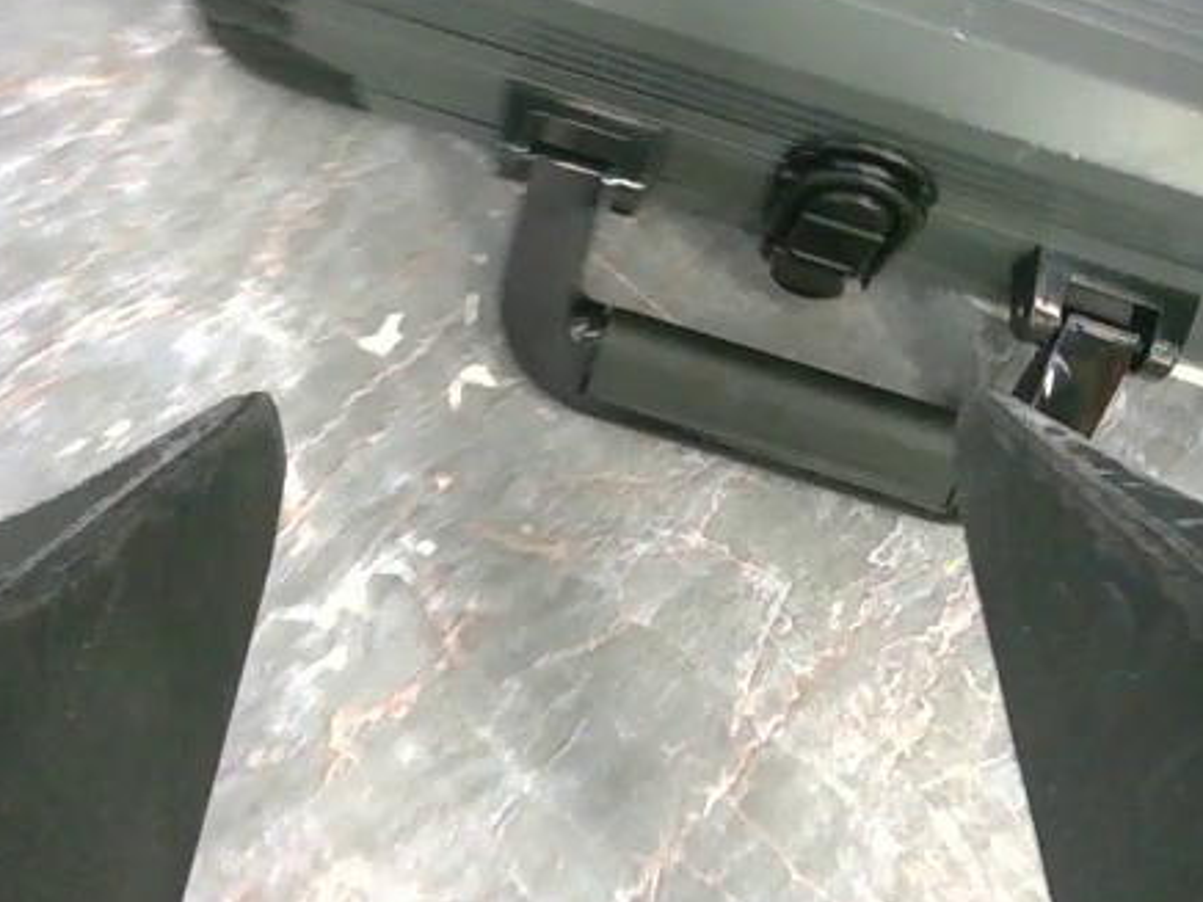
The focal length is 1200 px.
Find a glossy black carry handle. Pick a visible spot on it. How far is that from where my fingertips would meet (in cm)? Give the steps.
Where the fingertips would meet: pixel (618, 426), depth ≈ 14.9 cm
Glossy black carry handle: pixel (644, 371), depth ≈ 27.1 cm
Ahead = object depth − fingertip depth = 27.1 − 14.9 = 12.2 cm
Right of the fingertips ≈ 0.4 cm
Down from the fingertips ≈ 0.3 cm
Distance = √(ahead² + right² + down²) = √(12.2² + 0.4² + 0.3²) = 12.2 cm
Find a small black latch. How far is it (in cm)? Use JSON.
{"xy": [853, 197], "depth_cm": 24.4}
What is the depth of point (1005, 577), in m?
0.125
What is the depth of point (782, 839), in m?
0.263
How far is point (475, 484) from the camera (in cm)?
28.2
